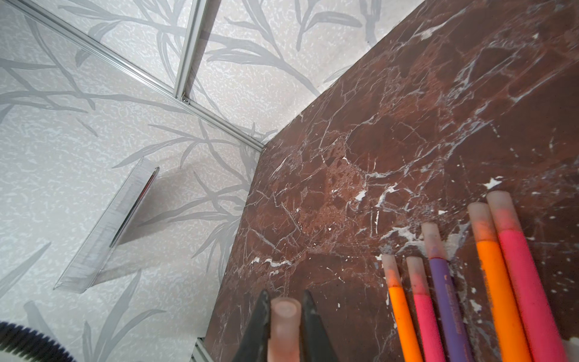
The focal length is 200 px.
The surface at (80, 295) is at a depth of 0.553 meters.
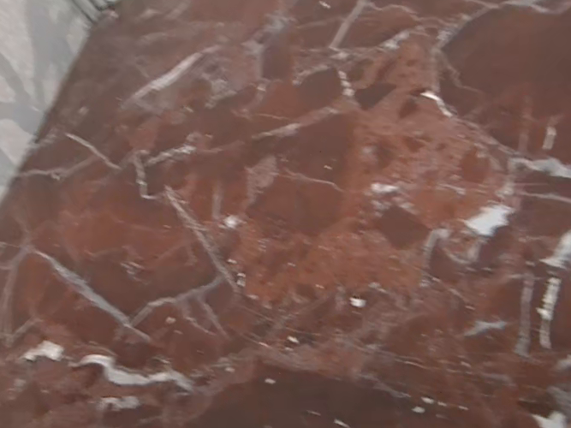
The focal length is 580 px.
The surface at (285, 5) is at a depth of 0.534 meters.
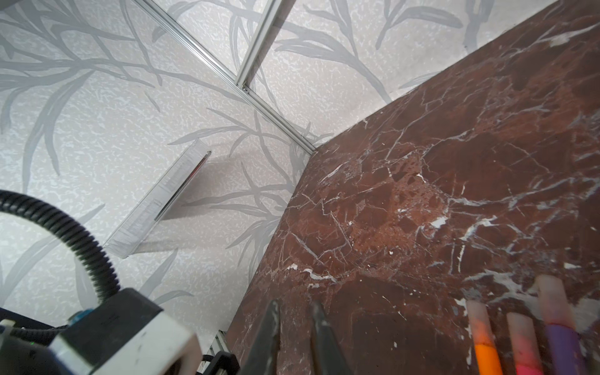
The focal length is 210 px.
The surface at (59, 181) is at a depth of 0.557 meters.
